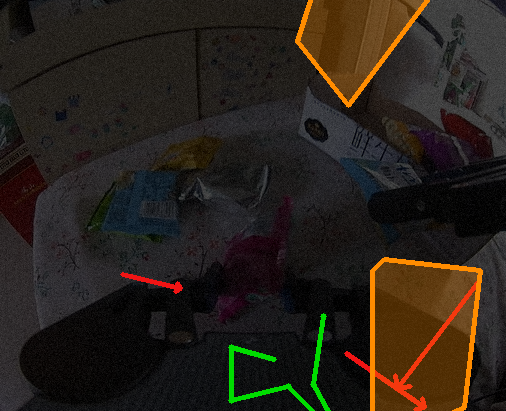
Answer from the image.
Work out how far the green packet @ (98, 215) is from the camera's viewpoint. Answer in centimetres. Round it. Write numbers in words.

Nineteen centimetres

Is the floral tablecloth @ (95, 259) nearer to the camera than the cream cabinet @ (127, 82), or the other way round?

The floral tablecloth

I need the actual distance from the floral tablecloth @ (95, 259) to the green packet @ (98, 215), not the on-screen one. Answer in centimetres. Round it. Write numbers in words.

Four centimetres

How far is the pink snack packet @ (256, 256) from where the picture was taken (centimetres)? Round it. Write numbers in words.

Eleven centimetres

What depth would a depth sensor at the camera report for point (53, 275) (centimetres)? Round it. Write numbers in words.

Sixteen centimetres

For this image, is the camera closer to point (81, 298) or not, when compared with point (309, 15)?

Yes

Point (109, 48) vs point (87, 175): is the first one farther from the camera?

No

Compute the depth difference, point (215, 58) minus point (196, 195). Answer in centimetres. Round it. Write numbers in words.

Eight centimetres

